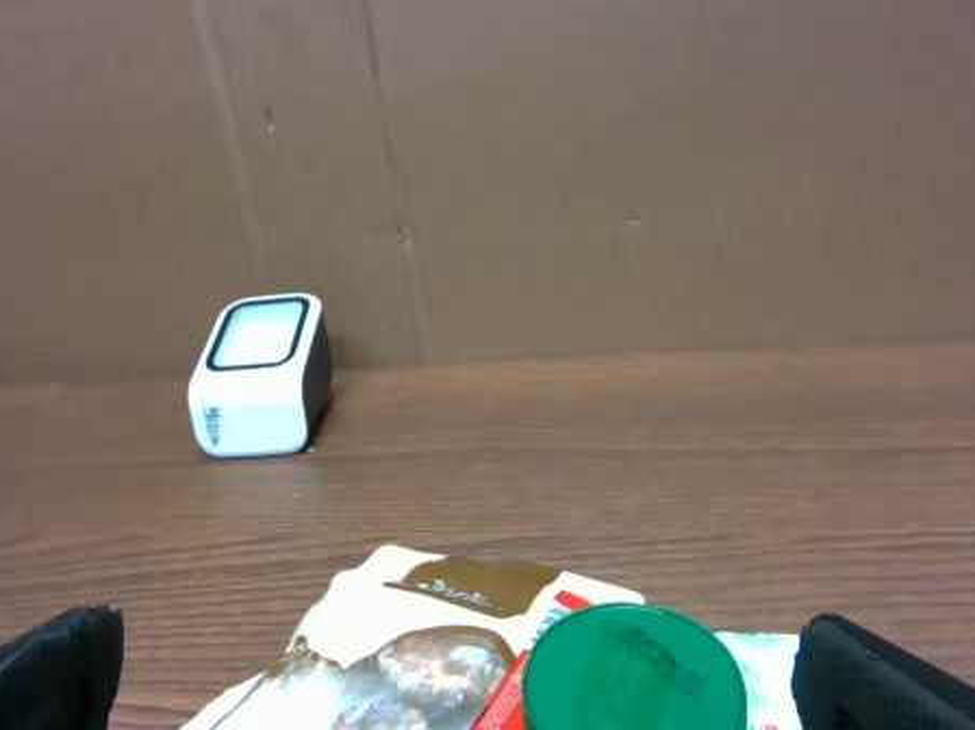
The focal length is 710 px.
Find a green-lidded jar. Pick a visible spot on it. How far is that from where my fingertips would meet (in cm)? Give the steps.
Where the fingertips would meet: pixel (459, 647), depth ≈ 9.5 cm
Green-lidded jar: pixel (632, 676), depth ≈ 20.9 cm
Forward = object depth − fingertip depth = 20.9 − 9.5 = 11.4 cm
Right of the fingertips ≈ 5.1 cm
Down from the fingertips ≈ 5.1 cm
Straight-line distance = √(forward² + right² + down²) = √(11.4² + 5.1² + 5.1²) = 13.5 cm
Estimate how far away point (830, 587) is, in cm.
34.2
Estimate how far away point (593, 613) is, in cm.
23.3
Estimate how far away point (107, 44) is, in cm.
58.6
